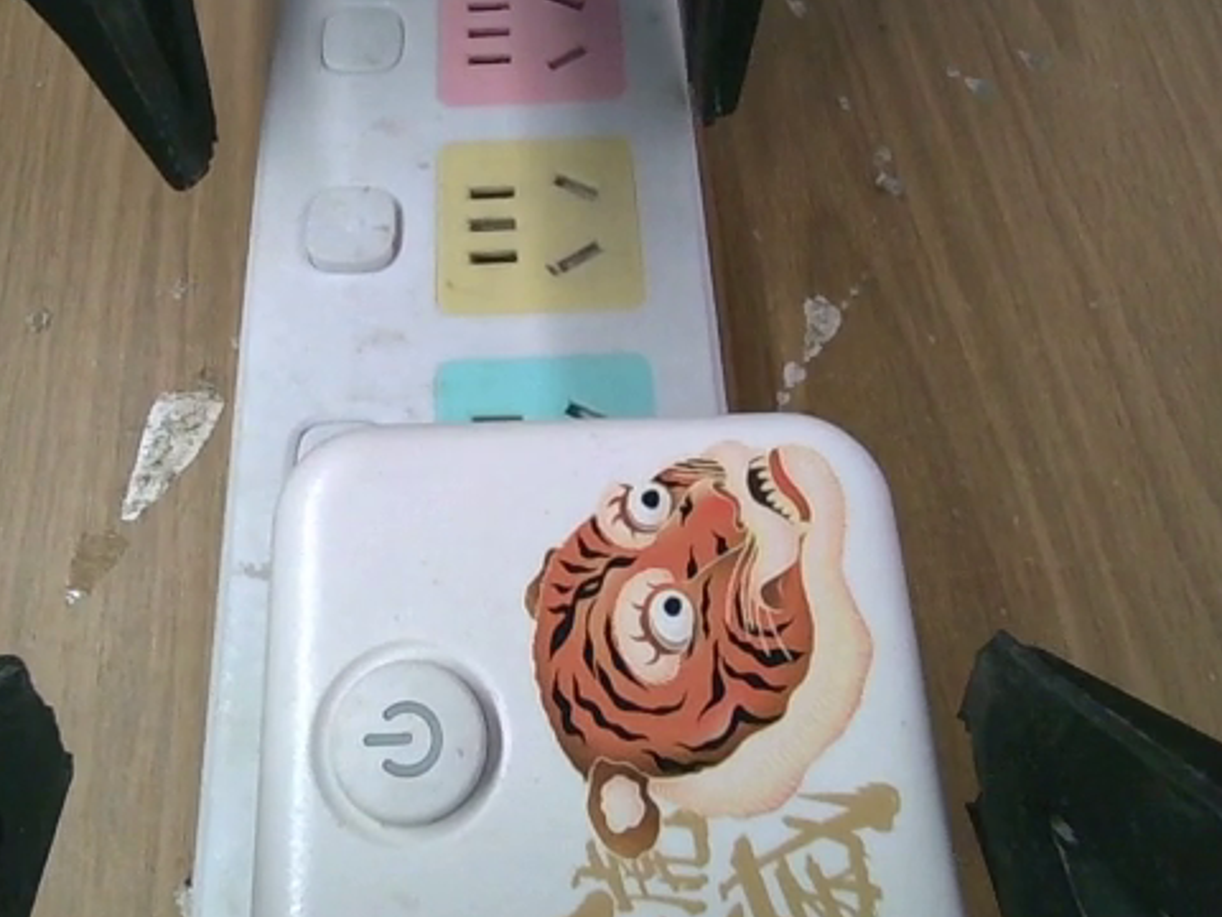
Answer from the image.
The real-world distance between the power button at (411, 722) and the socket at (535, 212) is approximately 11 cm.
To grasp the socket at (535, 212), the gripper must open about 3 cm.
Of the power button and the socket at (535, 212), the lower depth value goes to the power button.
